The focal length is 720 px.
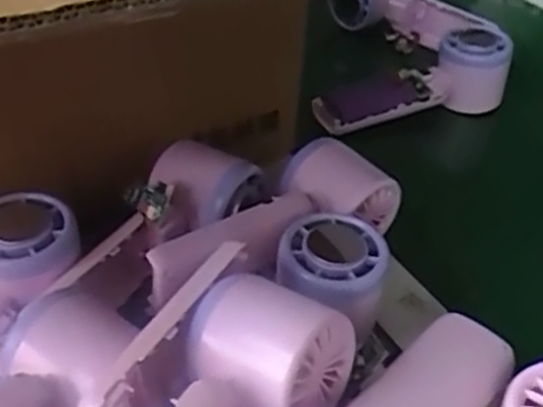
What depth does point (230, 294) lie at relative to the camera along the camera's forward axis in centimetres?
30.4

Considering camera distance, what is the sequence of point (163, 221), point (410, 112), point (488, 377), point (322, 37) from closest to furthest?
point (488, 377) < point (163, 221) < point (410, 112) < point (322, 37)

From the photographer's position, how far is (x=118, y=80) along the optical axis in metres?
0.337

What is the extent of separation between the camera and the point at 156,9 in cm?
27.5

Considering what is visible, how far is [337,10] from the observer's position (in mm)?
693

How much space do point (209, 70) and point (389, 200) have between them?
131 mm

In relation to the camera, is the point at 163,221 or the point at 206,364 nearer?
the point at 206,364

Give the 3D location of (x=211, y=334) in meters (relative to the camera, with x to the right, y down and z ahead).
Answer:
(-0.024, 0.053, 0.296)

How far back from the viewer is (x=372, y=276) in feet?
1.163

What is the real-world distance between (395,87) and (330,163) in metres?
0.179

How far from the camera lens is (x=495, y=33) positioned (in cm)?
57.1

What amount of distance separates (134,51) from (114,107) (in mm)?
77

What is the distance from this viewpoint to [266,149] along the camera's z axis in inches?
19.90

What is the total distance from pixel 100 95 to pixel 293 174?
5.00 inches

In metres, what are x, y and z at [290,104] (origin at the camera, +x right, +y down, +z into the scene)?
(0.013, -0.067, 0.486)

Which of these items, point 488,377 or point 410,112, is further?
point 410,112

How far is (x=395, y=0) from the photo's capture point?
665 millimetres

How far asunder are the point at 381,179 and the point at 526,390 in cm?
14.6

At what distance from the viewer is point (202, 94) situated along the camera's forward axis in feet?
1.348

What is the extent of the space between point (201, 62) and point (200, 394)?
0.171m

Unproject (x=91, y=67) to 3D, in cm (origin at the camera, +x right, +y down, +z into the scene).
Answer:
(-7.6, -5.7, 30.1)

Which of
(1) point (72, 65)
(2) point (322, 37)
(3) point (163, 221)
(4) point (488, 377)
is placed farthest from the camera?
(2) point (322, 37)

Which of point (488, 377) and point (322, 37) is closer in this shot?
point (488, 377)
